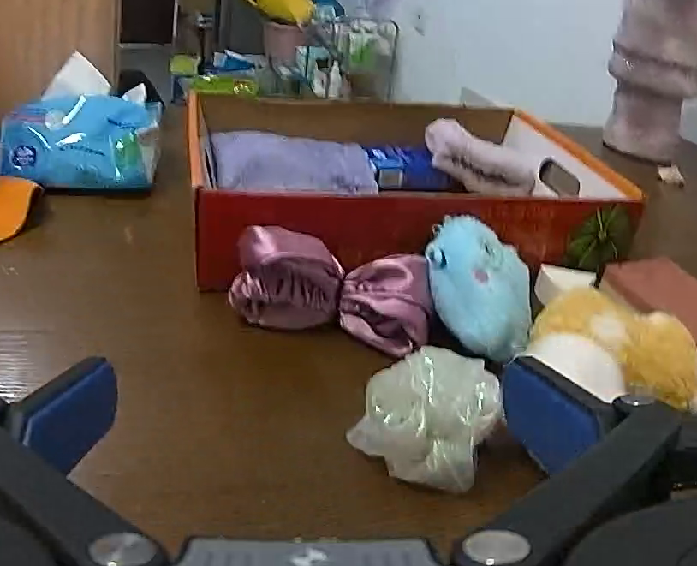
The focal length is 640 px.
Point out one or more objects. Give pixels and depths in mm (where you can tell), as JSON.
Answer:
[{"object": "brown desk", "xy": [162, 320], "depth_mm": 360}, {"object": "pale green mesh puff", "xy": [425, 420]}, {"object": "purple satin scrunchie", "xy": [315, 290], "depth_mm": 357}, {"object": "pink rolled towel", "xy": [481, 157], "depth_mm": 552}, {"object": "blue plush", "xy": [477, 285], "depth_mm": 344}, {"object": "red box", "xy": [401, 218], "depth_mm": 386}]

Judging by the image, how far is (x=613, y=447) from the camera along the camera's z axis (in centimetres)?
8.1

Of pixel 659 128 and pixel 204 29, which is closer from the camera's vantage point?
pixel 659 128

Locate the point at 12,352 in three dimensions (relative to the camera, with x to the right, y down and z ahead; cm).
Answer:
(-18.0, 4.2, 31.2)

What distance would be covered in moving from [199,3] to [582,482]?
4.37 metres

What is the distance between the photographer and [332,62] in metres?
2.18

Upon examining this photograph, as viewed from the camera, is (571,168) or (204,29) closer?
(571,168)

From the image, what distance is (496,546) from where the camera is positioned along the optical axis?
65 mm

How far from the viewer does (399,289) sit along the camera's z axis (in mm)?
349

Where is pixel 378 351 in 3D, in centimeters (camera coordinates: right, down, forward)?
(1.7, 3.9, 36.3)

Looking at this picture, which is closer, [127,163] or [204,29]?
[127,163]

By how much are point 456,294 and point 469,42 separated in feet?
4.98

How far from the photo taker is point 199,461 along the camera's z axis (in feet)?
0.90

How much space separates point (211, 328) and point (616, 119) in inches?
25.87

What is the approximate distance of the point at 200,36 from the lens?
11.499 feet

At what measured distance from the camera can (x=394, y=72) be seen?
7.218 ft

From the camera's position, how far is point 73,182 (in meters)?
0.47

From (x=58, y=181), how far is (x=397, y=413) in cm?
35.1
